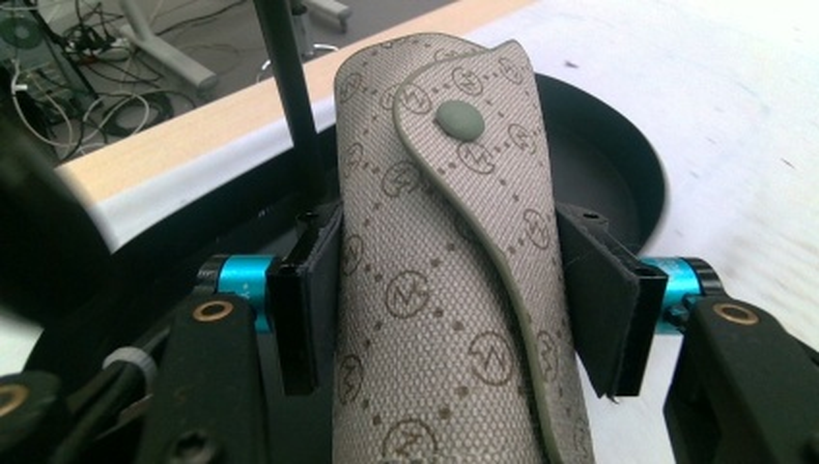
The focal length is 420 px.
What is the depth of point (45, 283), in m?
0.109
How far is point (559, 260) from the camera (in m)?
0.095
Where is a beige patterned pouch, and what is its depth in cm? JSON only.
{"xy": [458, 391], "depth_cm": 7.7}
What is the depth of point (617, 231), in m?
0.216
